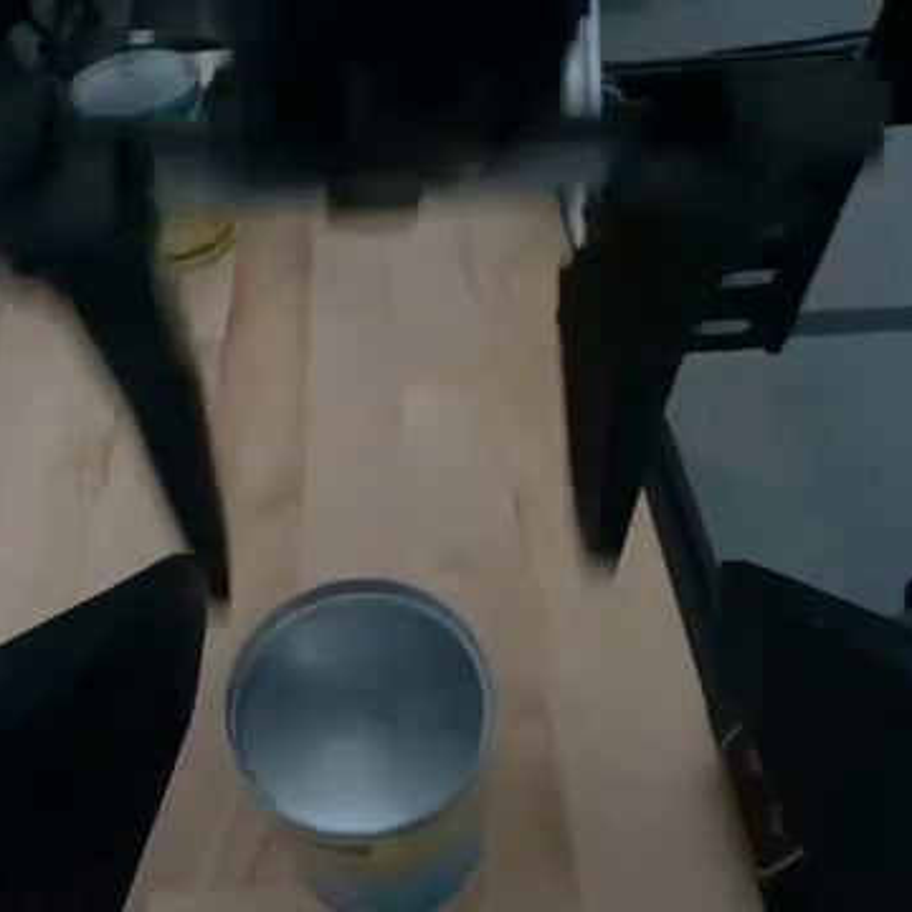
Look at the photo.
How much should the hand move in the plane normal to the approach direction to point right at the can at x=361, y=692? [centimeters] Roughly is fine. 2 to the left, then 7 down
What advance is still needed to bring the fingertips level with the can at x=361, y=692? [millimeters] 85
